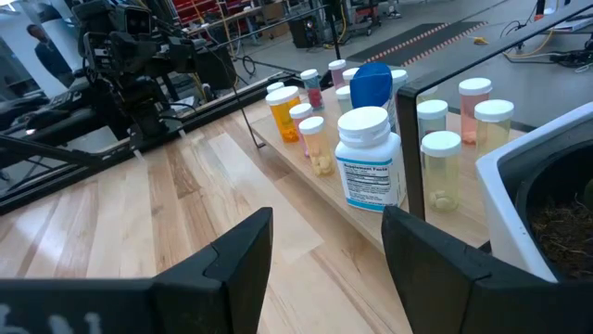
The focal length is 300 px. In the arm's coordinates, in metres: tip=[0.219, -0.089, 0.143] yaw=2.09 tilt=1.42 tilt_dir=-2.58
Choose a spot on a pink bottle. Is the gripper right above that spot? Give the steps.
Pink bottle: pixel (474, 87)
Where the gripper would land: below the image
Gap right in the image: about 0.144 m
Gap up in the image: about 0.190 m
Image right, in the arm's axes = (cos(yaw), sin(yaw)) = (cos(2.09), sin(2.09)) = (-0.496, 0.868)
Image up, in the arm's axes = (-sin(yaw), cos(yaw)) = (-0.868, -0.496)
Move = gap right * image right + gap up * image up = 0.144 * (-0.496, 0.868) + 0.190 * (-0.868, -0.496) = (-0.236, 0.031) m
New position = tip + move = (0.219, -0.089) + (-0.236, 0.031) = (-0.017, -0.058) m
Distance to move = sqrt((-0.236)^2 + 0.031^2) = 0.238 m
Lined up (within 0.02 m)? 0.238 >= 0.02, so no
